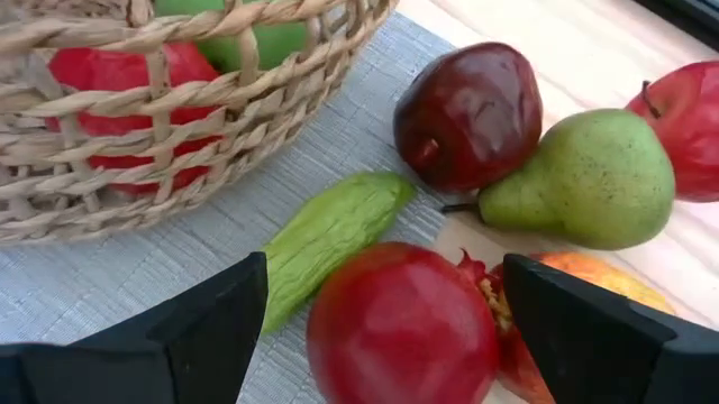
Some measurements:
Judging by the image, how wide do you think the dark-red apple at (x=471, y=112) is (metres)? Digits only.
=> 0.077
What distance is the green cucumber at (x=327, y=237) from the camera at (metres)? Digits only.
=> 0.176
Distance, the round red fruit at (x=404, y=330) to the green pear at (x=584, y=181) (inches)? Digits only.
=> 4.6
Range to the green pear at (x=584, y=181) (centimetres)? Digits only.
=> 17.5
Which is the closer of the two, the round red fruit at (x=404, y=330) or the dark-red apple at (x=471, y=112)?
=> round red fruit
